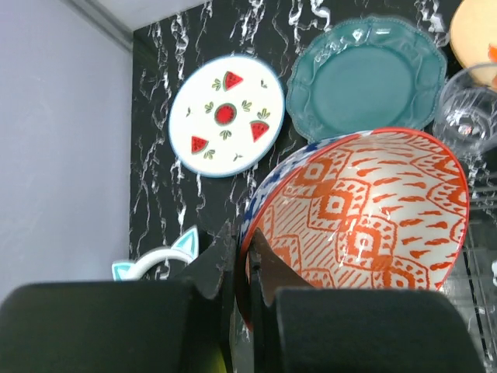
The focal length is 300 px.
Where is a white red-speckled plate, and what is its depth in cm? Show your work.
Position in the image: (227, 114)
Edges: (181, 161), (272, 70)
Span in the image = sqrt((272 - 181)^2 + (161 - 70)^2) = 129 px
Actual span: about 20.6 cm
Distance = focal length * actual span / span in the image = 300 * 20.6 / 129 = 47.9 cm
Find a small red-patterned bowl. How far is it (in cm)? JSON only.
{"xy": [371, 215], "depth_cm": 16.9}
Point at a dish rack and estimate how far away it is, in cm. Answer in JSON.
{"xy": [470, 289], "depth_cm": 3.4}
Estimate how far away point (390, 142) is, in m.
0.146
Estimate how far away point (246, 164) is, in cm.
46.1
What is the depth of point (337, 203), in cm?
16.9
